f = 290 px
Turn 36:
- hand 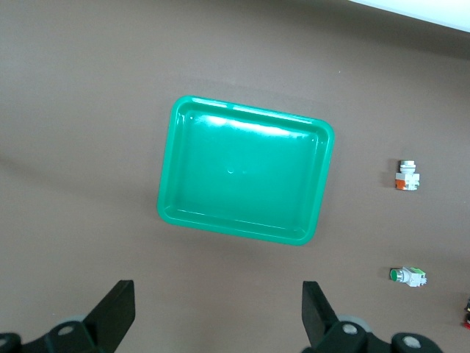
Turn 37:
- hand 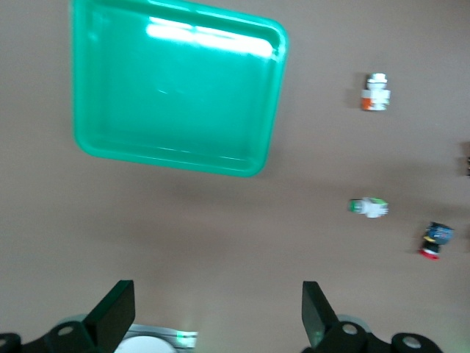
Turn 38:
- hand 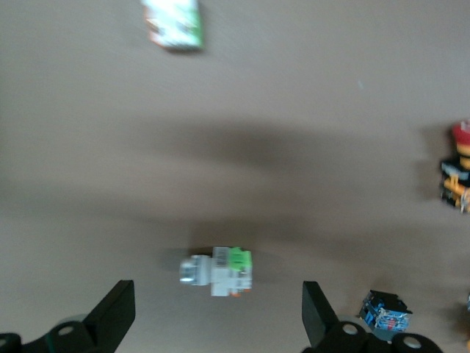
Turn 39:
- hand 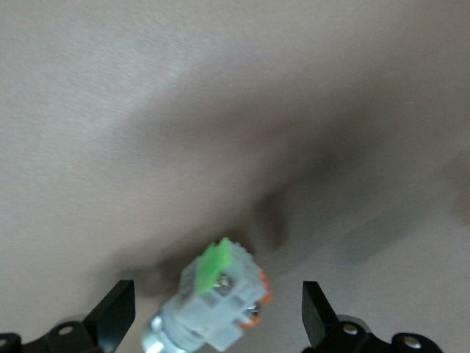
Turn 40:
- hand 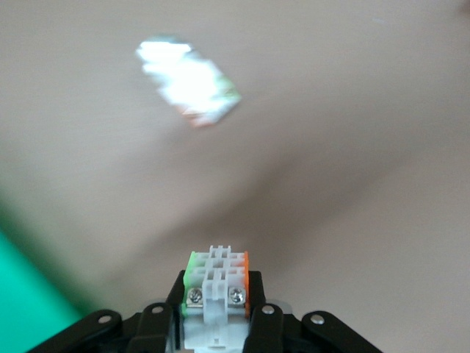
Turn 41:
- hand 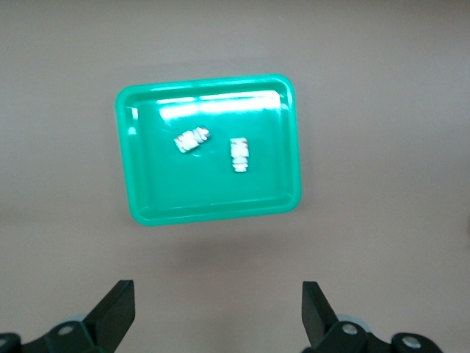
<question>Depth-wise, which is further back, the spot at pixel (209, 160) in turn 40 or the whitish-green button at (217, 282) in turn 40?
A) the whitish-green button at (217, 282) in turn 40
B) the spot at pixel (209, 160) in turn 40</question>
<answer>B)</answer>
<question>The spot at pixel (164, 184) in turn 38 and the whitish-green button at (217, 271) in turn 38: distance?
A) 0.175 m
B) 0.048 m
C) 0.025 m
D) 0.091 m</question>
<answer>D)</answer>
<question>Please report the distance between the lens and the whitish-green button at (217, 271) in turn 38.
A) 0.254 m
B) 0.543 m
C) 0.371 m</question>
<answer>A)</answer>
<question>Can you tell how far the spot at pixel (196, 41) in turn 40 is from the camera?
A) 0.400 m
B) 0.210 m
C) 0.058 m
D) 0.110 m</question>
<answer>B)</answer>
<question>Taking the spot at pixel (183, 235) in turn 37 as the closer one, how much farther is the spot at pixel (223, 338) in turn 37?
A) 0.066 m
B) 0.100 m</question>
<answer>B)</answer>
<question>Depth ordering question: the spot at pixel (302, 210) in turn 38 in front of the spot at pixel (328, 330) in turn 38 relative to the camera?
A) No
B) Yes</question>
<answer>A)</answer>
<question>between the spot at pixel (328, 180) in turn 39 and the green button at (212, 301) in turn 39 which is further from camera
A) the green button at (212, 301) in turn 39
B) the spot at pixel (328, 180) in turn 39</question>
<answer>B)</answer>
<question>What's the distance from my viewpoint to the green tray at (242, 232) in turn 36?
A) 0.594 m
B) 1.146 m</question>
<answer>A)</answer>
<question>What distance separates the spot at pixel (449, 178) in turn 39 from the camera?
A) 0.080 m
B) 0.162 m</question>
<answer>B)</answer>
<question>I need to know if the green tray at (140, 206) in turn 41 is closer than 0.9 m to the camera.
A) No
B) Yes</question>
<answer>B)</answer>
